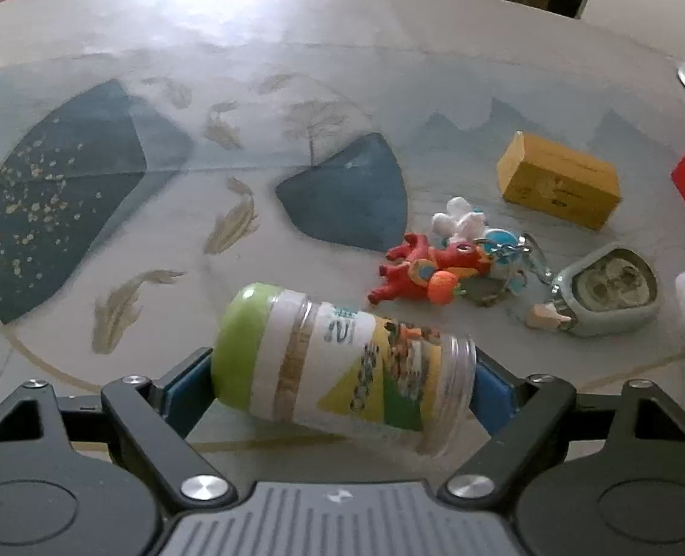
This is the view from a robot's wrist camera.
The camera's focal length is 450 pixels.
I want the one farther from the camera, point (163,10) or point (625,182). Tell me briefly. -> That would be point (163,10).
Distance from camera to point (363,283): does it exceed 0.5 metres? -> No
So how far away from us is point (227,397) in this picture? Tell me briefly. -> I'd estimate 0.123 metres.
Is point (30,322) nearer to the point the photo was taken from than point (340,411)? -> No
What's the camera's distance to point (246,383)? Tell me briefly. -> About 0.120 metres from the camera.
